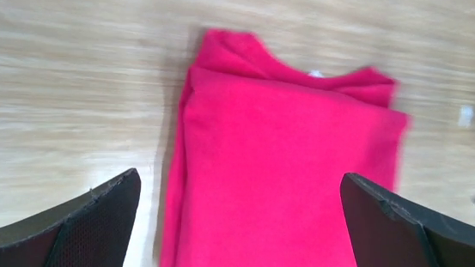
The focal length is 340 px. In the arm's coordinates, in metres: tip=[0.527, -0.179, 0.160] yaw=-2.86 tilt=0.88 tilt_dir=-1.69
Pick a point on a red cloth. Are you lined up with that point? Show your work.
Red cloth: pixel (270, 138)
Going straight down, the gripper lands at: (173, 147)
Offset right in the image ≈ 0.081 m
Offset up in the image ≈ 0.005 m
Image right, in the arm's axes = (cos(yaw), sin(yaw)) = (cos(-2.86), sin(-2.86)) = (-0.961, -0.278)
Image up, in the arm's axes = (-sin(yaw), cos(yaw)) = (0.278, -0.961)
Move = offset right * image right + offset up * image up = 0.081 * (-0.961, -0.278) + 0.005 * (0.278, -0.961) = (-0.076, -0.027) m
Goal = tip + move = (0.527, -0.179) + (-0.076, -0.027) = (0.451, -0.206) m
Length of the move = sqrt((-0.076)^2 + (-0.027)^2) = 0.081 m
Lined up (within 0.02 m)? 0.081 >= 0.02, so no
